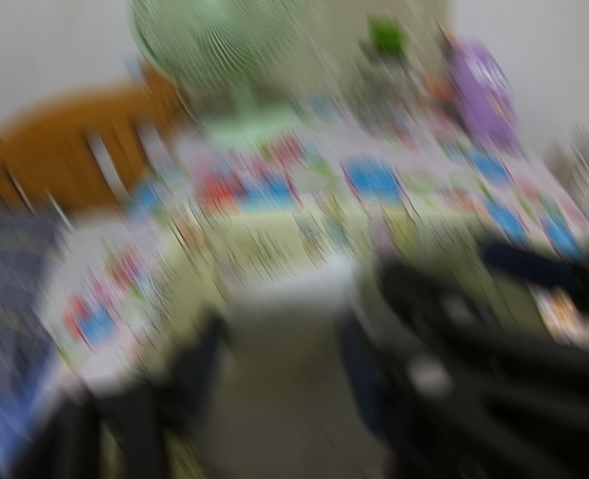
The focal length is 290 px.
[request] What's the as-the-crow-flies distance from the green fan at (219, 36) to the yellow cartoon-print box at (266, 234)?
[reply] 10.6 inches
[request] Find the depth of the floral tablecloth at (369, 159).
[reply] 15.3 inches
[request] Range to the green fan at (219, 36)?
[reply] 10.8 inches
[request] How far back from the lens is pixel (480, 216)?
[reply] 6.1 inches
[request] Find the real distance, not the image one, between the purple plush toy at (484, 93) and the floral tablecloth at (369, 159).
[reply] 11.6 inches
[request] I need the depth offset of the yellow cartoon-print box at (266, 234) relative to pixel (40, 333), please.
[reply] -11.9 inches
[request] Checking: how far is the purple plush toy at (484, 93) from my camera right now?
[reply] 15.7 inches
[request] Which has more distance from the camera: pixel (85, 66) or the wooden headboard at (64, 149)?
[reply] the wooden headboard at (64, 149)
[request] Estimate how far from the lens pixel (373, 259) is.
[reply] 7.1 inches
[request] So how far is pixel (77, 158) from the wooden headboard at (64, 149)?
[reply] 1.9 inches
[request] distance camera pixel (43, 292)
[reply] 19.1 inches
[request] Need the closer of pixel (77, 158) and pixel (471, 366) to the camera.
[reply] pixel (471, 366)
